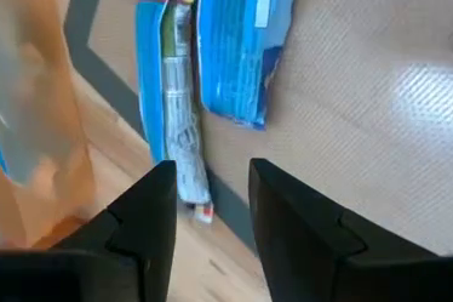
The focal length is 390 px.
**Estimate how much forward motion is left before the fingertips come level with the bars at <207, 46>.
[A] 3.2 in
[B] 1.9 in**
A

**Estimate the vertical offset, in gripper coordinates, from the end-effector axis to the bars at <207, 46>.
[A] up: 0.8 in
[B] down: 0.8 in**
A

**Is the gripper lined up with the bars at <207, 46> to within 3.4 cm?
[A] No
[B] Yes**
B

